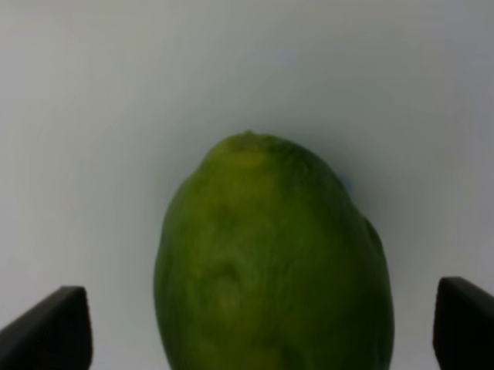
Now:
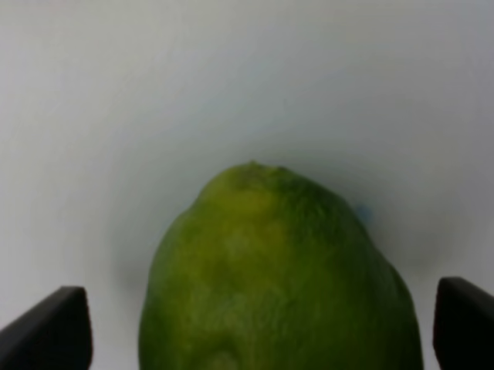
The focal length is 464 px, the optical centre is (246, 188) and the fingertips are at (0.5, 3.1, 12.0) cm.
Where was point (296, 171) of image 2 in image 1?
[284, 137]
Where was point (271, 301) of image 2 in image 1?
[263, 233]
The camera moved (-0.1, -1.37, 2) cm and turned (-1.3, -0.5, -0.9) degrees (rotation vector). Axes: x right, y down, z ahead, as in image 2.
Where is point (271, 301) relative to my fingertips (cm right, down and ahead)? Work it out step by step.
Same point in image 1: (263, 233)
Lens distortion: small
Corrected for the turn = (263, 233) rotated by (1.3, 0.5, 0.9) degrees = (266, 223)
Disparity in y = 223 - 301 = -78 px
Pixels from centre = 223 - 188 = 35 px
Depth = (focal length * move down - pixels from centre * move ahead) / disparity = (464 * (-1.37) - 35 * 2) / (-78) = (-635.68 - 70) / (-78) = -705.68 / (-78) = 9.0 cm
Right of the camera = (x - centre x) * depth / focal length = (271 - 246) * 9.0 / 464 = 0.5 cm
Down from the camera = (y - centre y) * depth / focal length = (301 - 188) * 9.0 / 464 = 2.2 cm
Offset = (right, down, depth) - fingertips = (0.5, 2.2, 9.0) - (0.5, 3.1, 12.0) = (0.0, -0.9, -3.0) cm
Is that point where the fingertips would close? no
